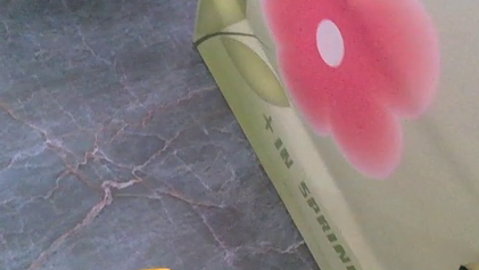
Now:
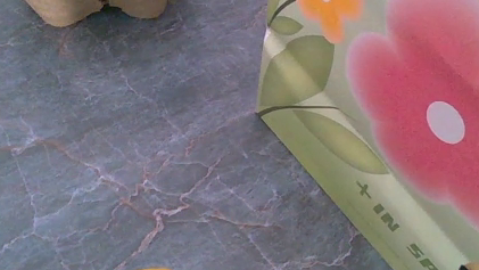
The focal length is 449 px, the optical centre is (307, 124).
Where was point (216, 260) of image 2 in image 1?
[166, 239]
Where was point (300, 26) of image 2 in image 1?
moved
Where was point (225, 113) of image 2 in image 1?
[188, 85]
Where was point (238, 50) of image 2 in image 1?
hidden
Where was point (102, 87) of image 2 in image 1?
[56, 43]
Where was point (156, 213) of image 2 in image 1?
[105, 185]
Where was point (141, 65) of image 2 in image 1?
[101, 24]
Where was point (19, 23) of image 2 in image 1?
out of view
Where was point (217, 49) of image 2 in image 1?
[186, 16]
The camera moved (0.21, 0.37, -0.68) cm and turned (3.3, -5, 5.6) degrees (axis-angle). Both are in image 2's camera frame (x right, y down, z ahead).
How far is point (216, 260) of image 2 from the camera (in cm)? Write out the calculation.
Same point in image 1: (166, 239)
Lens distortion: small
Without the rotation = (166, 239) rotated by (-3.3, 5, -5.6) degrees = (219, 275)
Parallax in y = 275 - 260 = 15 px
Pixels from centre = 275 - 124 = 151 px
Depth = (focal length × move down - pixels from centre × move ahead) / parallax = (449 × 0.37 - 151 × (-0.68)) / 15 = (166.13 - (-102.68)) / 15 = 268.81 / 15 = 17.9 cm
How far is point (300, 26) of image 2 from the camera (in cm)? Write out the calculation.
Same point in image 1: it moved, so can't triangulate
Depth by eye ≈ 15.5 cm
